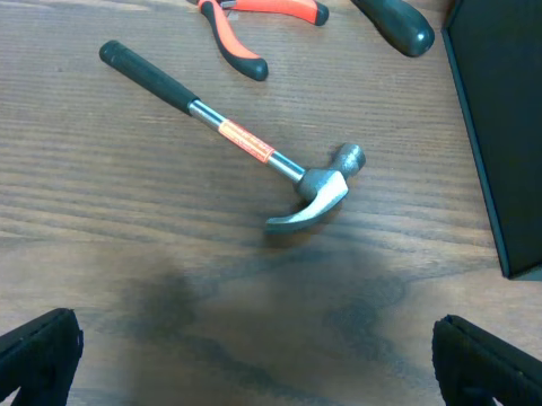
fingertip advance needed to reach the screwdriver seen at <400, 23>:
19.8 cm.
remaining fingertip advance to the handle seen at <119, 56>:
18.0 cm.
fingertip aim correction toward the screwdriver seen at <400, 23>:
Right 9.3 cm / up 7.4 cm.
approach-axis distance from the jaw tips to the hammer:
9.8 cm.
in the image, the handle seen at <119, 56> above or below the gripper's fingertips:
Above.
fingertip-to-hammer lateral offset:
Right 3.1 cm.
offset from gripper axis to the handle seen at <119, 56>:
Left 8.9 cm / up 5.4 cm.
